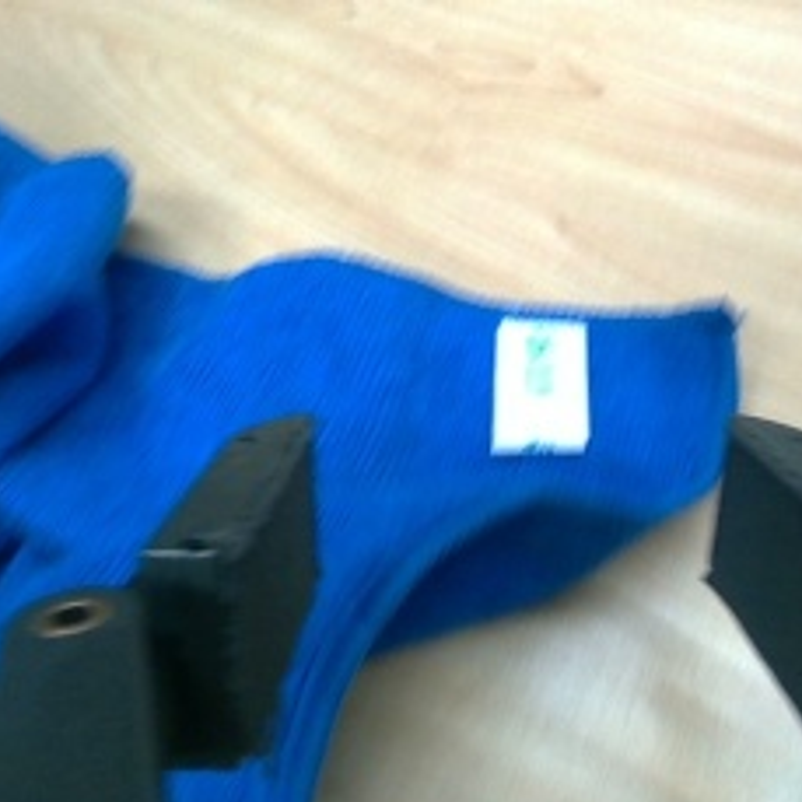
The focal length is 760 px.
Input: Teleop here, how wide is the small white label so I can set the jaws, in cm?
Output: Roughly 2 cm.
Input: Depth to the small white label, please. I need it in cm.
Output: Roughly 18 cm.
